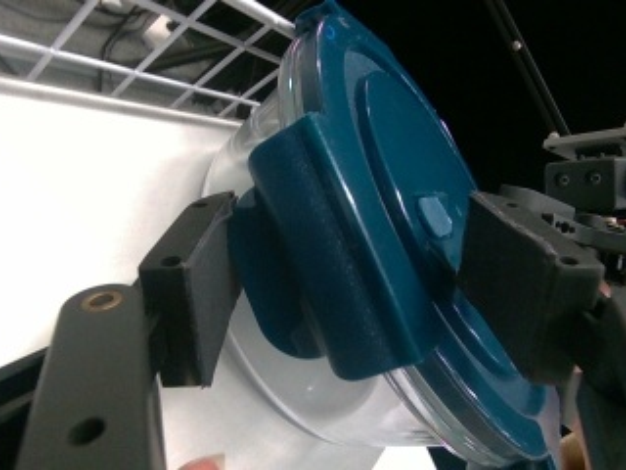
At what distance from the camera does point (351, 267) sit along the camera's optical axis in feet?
0.314

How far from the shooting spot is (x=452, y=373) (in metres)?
0.106

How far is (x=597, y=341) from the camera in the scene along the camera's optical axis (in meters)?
0.070

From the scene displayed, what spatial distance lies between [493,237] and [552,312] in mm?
23

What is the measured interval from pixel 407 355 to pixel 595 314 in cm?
3.7

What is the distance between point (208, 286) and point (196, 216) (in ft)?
0.066

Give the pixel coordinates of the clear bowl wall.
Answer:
(300,392)

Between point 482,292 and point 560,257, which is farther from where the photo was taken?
point 482,292

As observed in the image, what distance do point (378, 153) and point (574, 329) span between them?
2.60 inches

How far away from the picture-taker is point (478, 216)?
10.2cm

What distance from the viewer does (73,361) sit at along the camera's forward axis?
6.1 cm

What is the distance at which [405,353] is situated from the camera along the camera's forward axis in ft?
0.308

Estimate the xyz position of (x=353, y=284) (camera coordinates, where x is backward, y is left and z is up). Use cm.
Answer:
(-9.6, -0.9, -1.1)

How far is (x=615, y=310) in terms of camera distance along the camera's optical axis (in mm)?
67

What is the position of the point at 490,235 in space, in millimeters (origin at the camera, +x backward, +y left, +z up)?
(-96, -41, 0)

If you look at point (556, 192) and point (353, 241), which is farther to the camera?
point (556, 192)

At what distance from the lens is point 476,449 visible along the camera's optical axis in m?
0.118
